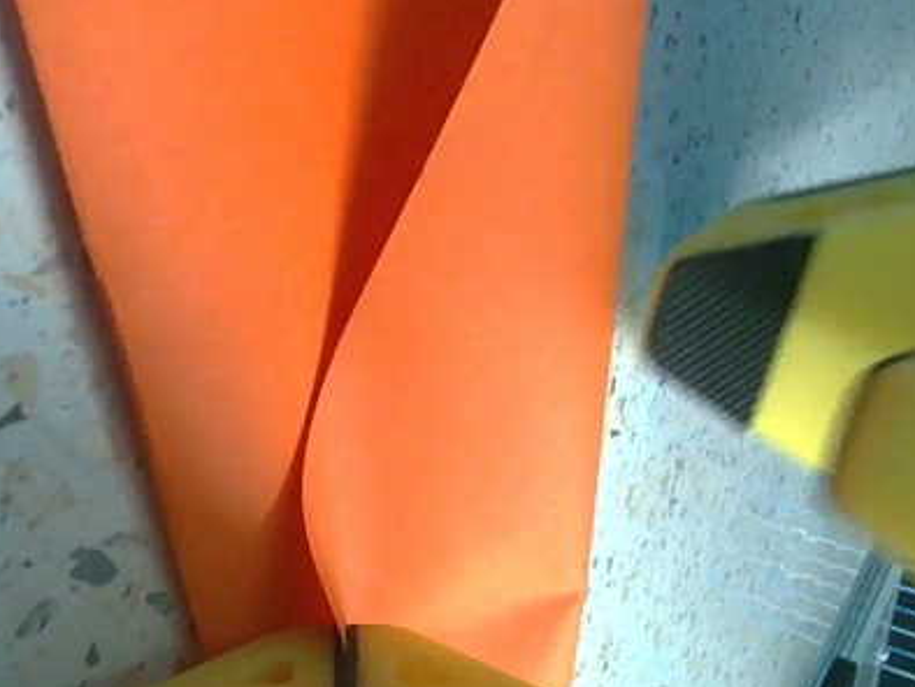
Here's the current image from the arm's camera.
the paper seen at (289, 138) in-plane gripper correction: 0.5 cm left / 5.3 cm up
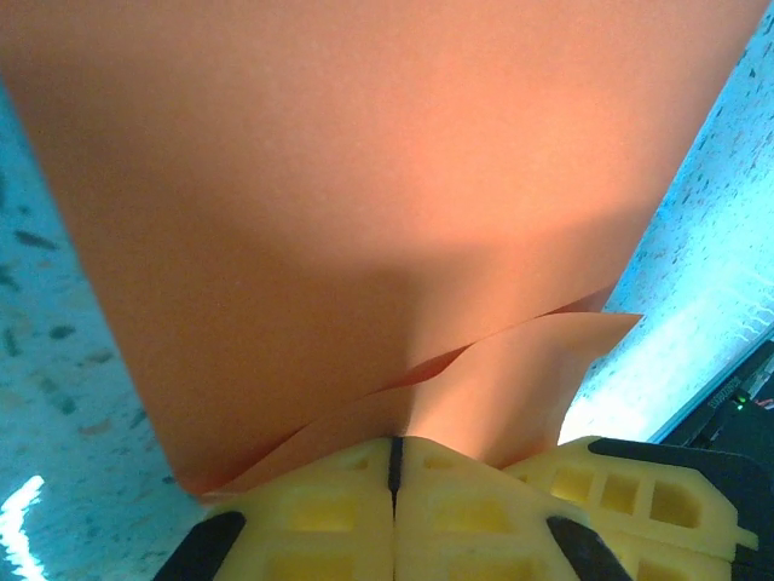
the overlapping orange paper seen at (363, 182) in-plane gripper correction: 0.4 cm left / 5.9 cm up
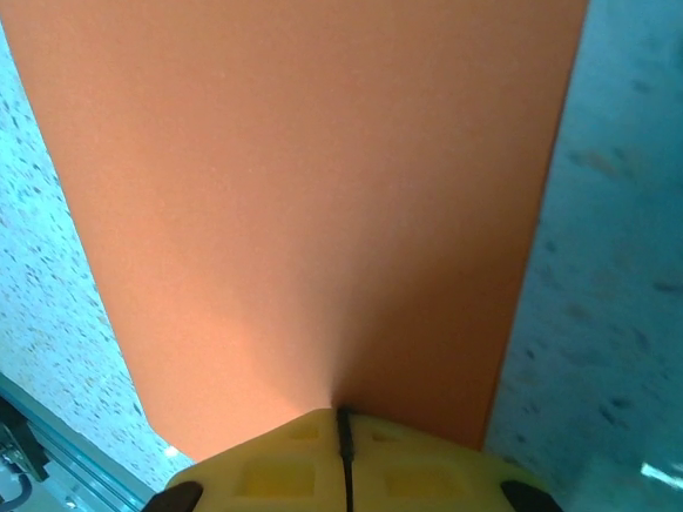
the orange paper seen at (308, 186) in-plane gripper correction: 0.7 cm left / 5.2 cm up
